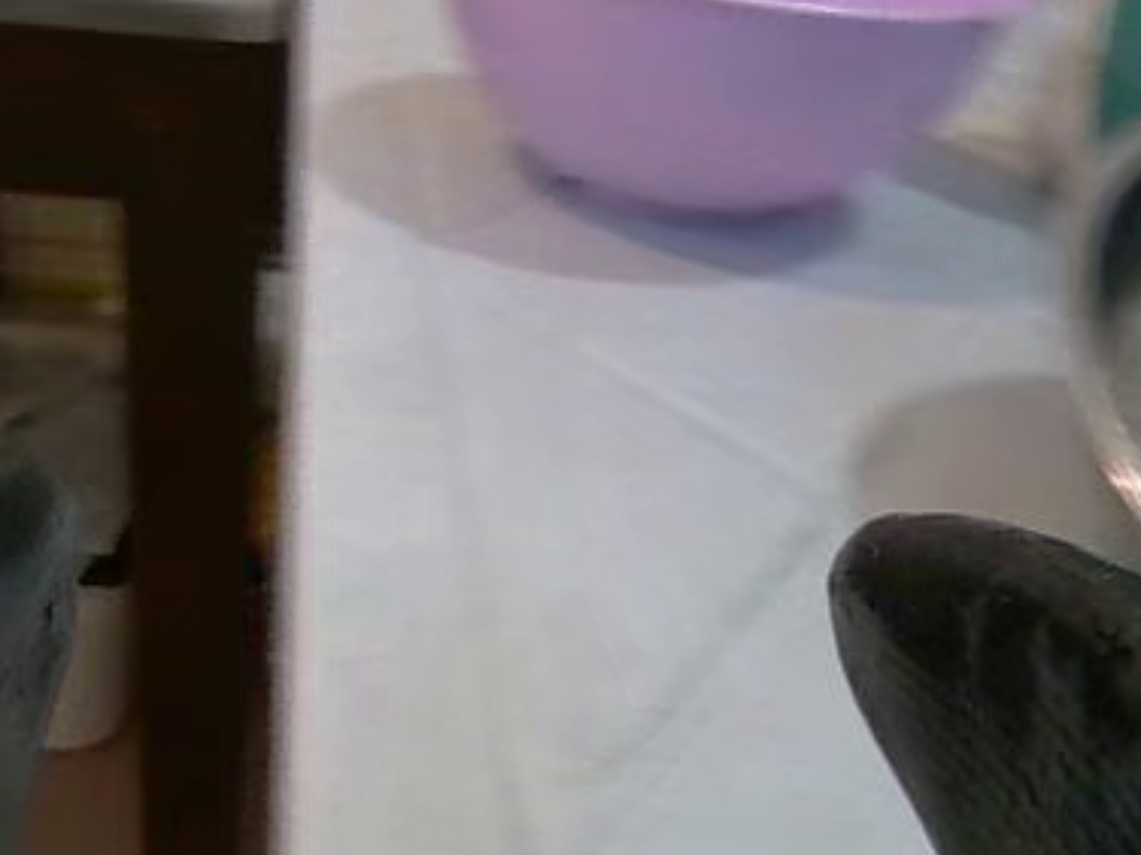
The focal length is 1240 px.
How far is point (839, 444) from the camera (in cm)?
22.5
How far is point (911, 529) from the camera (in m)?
0.098
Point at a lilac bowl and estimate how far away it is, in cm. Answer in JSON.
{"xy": [723, 31], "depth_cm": 24.8}
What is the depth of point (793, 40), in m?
0.245
